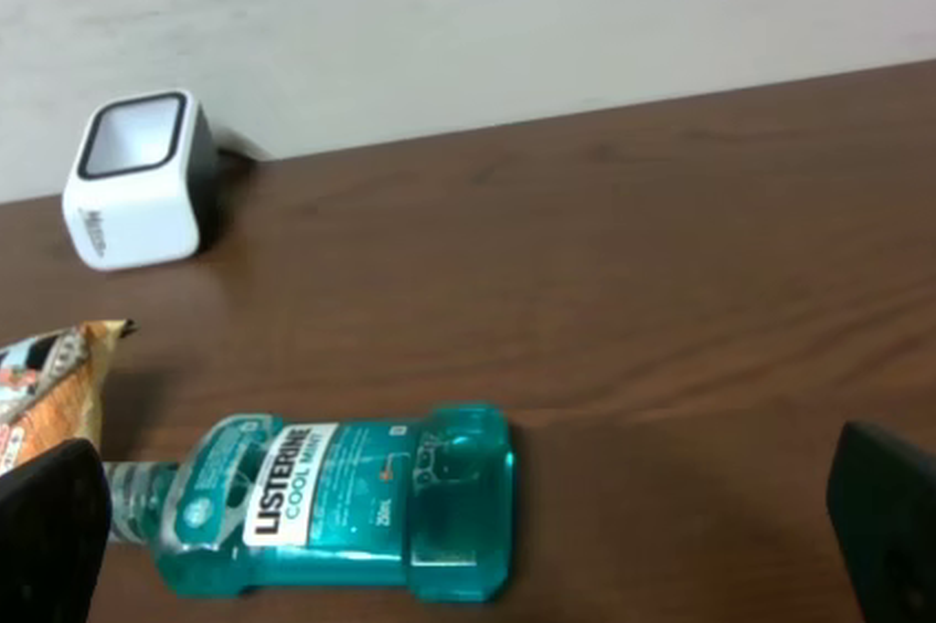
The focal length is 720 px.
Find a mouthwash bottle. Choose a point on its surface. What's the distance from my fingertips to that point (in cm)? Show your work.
Where the fingertips would meet: pixel (451, 500), depth ~ 9.5 cm
Mouthwash bottle: pixel (367, 502), depth ~ 25.1 cm
Forward = object depth - fingertip depth = 25.1 - 9.5 = 15.6 cm
Right of the fingertips ~ -3.0 cm
Down from the fingertips ~ 5.8 cm
Total distance = sqrt(forward**2 + right**2 + down**2) = sqrt(15.6**2 + (-3.0)**2 + 5.8**2) = 16.9 cm
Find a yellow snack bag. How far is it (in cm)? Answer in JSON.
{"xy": [5, 403], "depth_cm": 29.9}
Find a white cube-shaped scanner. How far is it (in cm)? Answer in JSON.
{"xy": [142, 184], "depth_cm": 47.0}
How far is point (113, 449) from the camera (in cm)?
34.9
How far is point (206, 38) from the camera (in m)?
0.565
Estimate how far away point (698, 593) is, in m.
0.242
